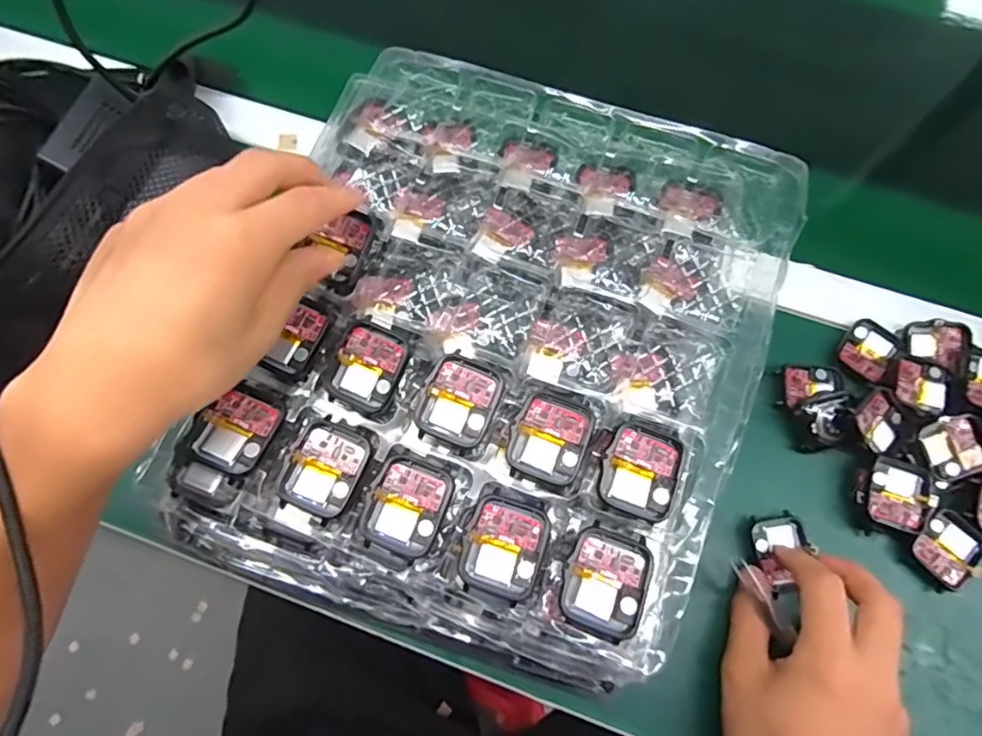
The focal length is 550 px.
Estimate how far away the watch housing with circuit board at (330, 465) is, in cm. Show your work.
Endpoints: (346, 430), (307, 511)
True span ≈ 4.5 cm
Span in the image = sqrt((346 - 307)^2 + (511 - 430)^2) = 90 px
Depth = focal length * true span / span in the image = 550 * 4.5 / 90 = 27.5 cm
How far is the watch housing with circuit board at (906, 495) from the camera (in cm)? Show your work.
Endpoints: (869, 482), (937, 504)
True span ≈ 4.6 cm
Span in the image = sqrt((937 - 869)^2 + (504 - 482)^2) = 71 px
Depth = focal length * true span / span in the image = 550 * 4.6 / 71 = 35.6 cm
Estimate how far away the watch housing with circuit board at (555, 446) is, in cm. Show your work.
Endpoints: (564, 402), (535, 478)
True span ≈ 4.1 cm
Span in the image = sqrt((564 - 535)^2 + (478 - 402)^2) = 81 px
Depth = focal length * true span / span in the image = 550 * 4.1 / 81 = 27.8 cm
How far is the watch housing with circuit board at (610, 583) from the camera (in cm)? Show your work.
Endpoints: (624, 542), (586, 629)
True span ≈ 4.4 cm
Span in the image = sqrt((624 - 586)^2 + (629 - 542)^2) = 95 px
Depth = focal length * true span / span in the image = 550 * 4.4 / 95 = 25.5 cm
